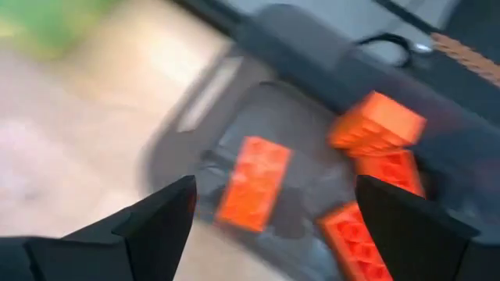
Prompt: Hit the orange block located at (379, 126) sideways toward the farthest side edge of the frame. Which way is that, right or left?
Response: left

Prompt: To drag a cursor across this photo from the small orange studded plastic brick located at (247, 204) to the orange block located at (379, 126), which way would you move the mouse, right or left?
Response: right

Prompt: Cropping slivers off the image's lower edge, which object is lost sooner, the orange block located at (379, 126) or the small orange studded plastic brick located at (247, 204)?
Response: the small orange studded plastic brick

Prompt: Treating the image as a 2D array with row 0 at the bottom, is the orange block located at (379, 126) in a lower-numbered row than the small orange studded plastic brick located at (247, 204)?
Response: no

